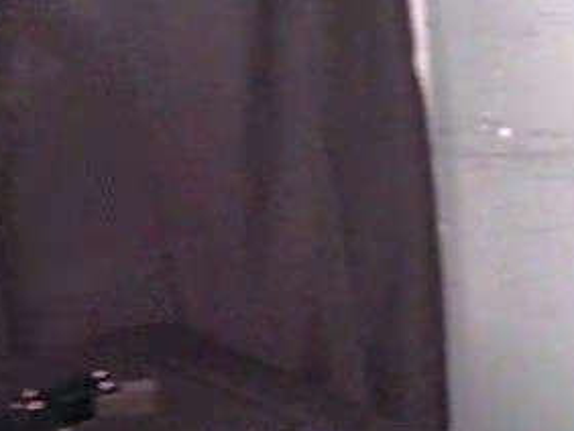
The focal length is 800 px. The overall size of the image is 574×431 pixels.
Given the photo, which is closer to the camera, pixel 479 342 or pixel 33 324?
pixel 33 324

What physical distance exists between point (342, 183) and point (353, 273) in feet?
0.35

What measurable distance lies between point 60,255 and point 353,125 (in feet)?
1.17

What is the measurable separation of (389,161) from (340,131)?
0.06 metres

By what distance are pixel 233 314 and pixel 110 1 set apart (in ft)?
1.23

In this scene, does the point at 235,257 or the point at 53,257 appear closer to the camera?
the point at 53,257

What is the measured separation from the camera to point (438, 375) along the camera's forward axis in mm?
963

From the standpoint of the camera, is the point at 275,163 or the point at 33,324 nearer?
the point at 33,324

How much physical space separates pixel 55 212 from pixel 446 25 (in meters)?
0.47

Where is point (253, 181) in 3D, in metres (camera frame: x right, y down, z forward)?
(-0.039, -0.037, 0.913)

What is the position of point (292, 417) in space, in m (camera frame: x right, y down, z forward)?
(0.004, 0.167, 0.655)

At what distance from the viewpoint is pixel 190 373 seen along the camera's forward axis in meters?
0.77

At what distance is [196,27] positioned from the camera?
0.86 meters

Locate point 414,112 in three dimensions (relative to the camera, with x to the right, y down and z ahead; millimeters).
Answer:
(138, -112, 907)

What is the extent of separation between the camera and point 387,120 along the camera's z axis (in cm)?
90.8

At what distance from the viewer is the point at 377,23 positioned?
891mm

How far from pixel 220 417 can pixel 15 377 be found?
264 mm

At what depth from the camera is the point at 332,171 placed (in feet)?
3.04

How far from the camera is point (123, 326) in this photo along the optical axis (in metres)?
0.90

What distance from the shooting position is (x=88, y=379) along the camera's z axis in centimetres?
44.1

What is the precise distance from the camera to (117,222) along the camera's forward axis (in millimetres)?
876
